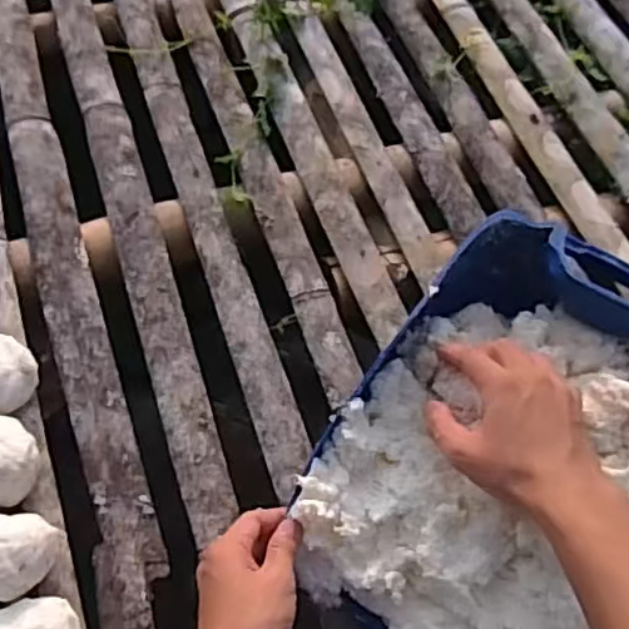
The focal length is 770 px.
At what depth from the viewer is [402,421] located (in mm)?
601

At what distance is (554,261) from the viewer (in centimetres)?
62.6

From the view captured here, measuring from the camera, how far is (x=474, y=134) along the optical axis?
871 millimetres

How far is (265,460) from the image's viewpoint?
0.669 m

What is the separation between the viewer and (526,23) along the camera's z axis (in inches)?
37.82

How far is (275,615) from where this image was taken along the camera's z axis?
1.627 ft

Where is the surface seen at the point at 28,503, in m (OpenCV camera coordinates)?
(-0.240, 0.159, 0.629)

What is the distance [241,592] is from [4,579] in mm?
190

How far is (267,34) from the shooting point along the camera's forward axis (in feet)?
3.050

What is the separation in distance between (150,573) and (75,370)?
0.201m

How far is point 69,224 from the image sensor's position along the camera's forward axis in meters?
0.783

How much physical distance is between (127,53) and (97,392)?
43.9cm

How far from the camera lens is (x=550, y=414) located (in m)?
0.517

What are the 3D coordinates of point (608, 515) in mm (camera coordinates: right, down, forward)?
(172, 120, 450)

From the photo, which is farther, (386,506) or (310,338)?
(310,338)

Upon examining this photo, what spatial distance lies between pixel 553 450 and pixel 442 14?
0.659 meters

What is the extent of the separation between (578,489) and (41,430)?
17.79 inches

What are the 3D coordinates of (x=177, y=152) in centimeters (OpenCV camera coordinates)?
(-15.0, -17.2, 84.4)

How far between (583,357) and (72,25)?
699mm
